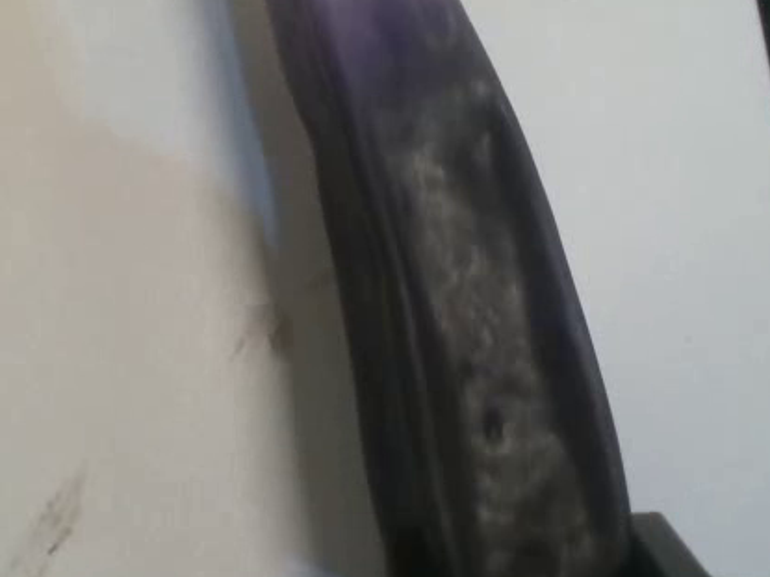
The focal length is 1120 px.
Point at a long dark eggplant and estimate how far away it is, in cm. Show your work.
Location: (485, 420)
Opposite edges: (345, 319), (567, 269)
Span in pixels = √((567 - 345)² + (319 - 269)²) = 228 px
True span ≈ 3.6 cm
Distance from the camera = focal length × true span / span in pixels = 1120 × 3.6 / 228 = 17.7 cm
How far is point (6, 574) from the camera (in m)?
0.205
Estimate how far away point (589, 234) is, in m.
0.241
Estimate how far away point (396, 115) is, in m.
0.172
